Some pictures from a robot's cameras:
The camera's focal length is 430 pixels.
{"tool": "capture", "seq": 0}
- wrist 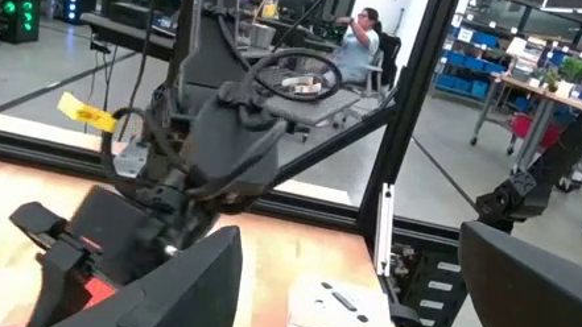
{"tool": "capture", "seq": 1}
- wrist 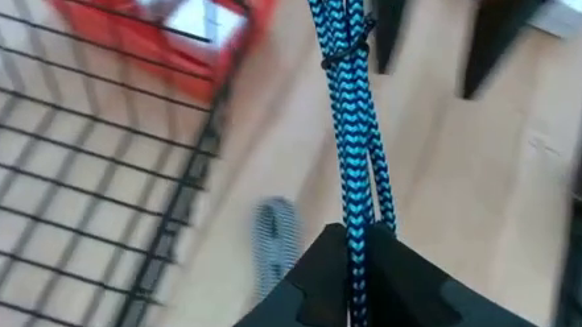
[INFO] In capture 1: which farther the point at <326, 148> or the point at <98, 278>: The point at <326, 148>
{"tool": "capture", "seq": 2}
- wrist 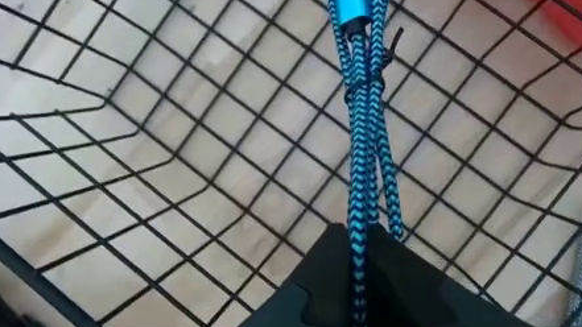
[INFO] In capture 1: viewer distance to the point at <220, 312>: 10.2 inches
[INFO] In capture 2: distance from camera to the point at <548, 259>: 9.3 inches
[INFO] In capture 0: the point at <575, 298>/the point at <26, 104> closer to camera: The point at <575, 298>
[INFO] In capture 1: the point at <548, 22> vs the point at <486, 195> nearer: The point at <486, 195>
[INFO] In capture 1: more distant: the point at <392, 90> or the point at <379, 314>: The point at <392, 90>
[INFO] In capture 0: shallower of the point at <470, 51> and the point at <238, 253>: The point at <238, 253>
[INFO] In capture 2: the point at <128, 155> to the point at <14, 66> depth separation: 1.6 inches
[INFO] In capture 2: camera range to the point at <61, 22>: 11.2 inches
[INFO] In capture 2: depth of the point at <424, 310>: 2.5 inches
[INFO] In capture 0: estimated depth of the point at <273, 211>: 28.7 inches
